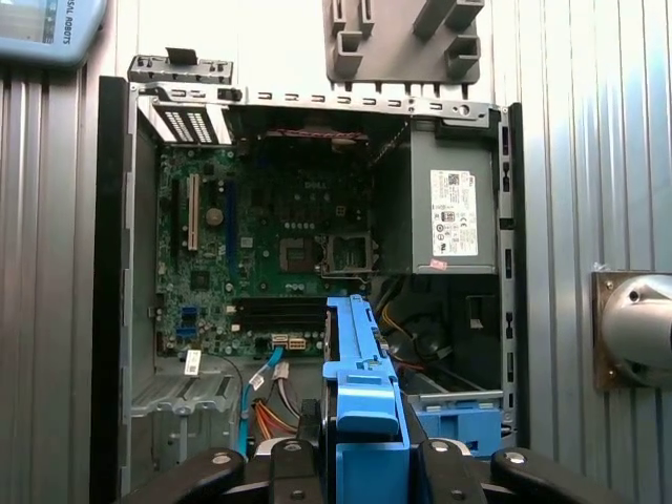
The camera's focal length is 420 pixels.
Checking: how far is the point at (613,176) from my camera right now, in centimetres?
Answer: Its depth is about 58.3 cm.
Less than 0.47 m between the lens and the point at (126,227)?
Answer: yes
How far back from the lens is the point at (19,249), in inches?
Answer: Roughly 18.4 in from the viewpoint.
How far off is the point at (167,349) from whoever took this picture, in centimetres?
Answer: 46.6 cm from the camera.
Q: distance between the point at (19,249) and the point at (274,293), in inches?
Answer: I get 11.6 in.
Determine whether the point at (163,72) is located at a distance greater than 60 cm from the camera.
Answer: no
